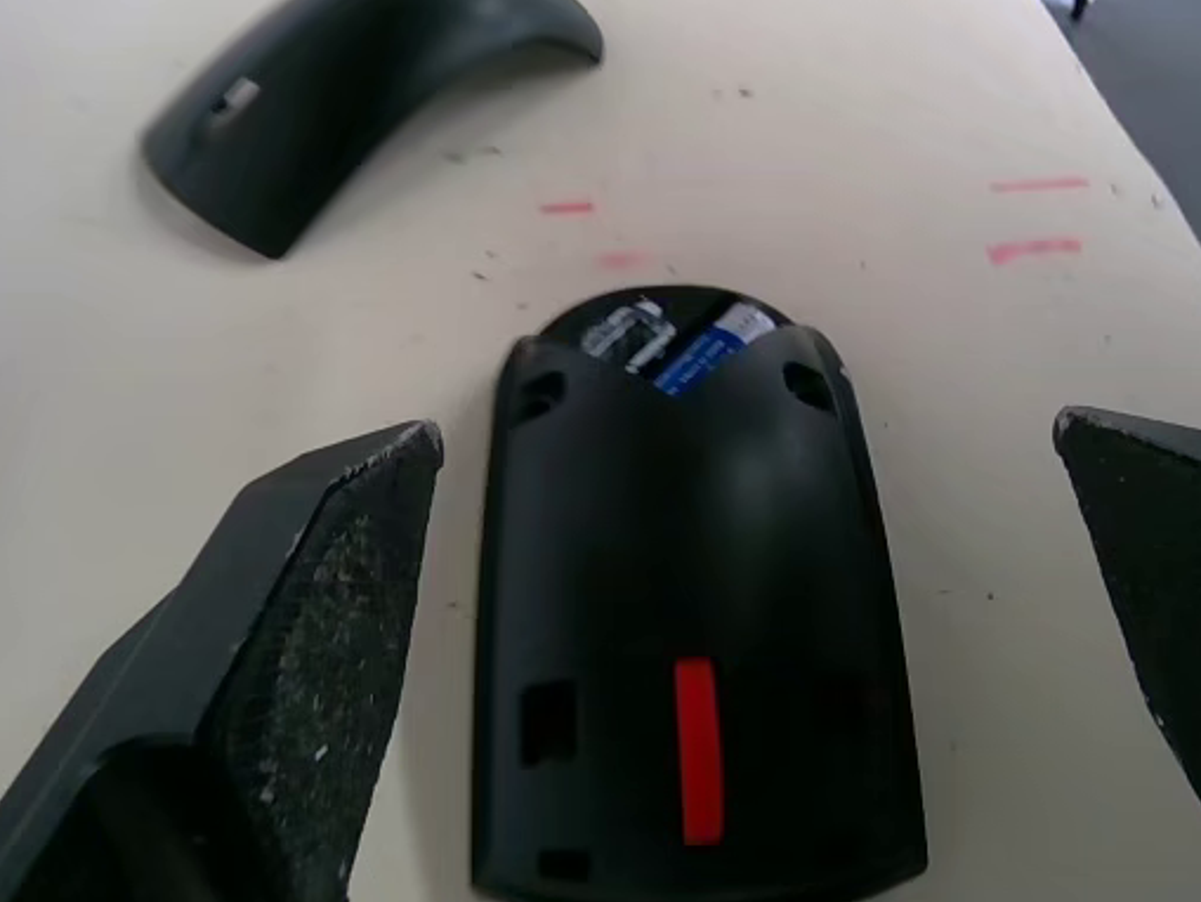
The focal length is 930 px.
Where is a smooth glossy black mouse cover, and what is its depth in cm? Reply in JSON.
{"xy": [697, 726], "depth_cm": 11.5}
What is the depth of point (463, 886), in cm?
12.1
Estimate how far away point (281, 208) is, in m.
0.187
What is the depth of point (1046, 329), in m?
0.187
